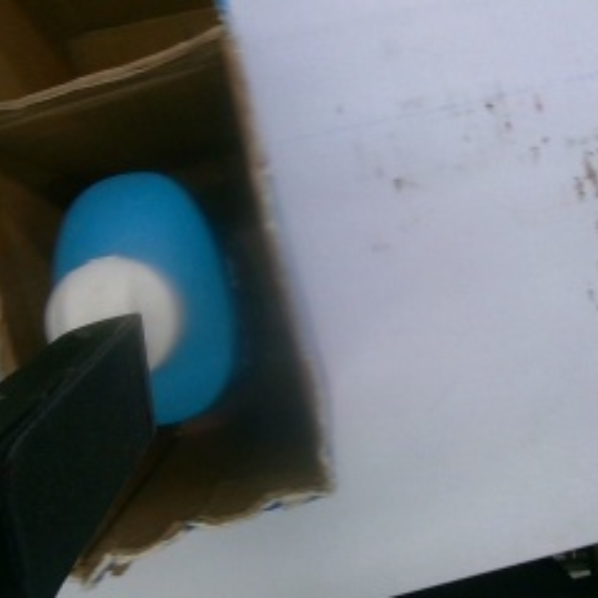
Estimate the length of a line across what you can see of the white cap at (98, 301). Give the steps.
Actual size ≈ 3.4 cm
Opposite edges: (54, 289), (181, 324)
Size in the image = √((181 − 54)² + (324 − 289)²) = 132 px
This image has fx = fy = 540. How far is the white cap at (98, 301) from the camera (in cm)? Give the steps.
Distance from the camera = focal length × actual size / size in the image = 540 × 3.4 / 132 = 13.9 cm
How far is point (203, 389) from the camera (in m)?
0.172
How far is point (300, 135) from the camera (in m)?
0.335
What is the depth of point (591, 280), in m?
0.349
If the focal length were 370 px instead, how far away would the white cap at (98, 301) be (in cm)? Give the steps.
Distance from the camera = focal length × actual size / size in the image = 370 × 3.4 / 132 = 9.5 cm
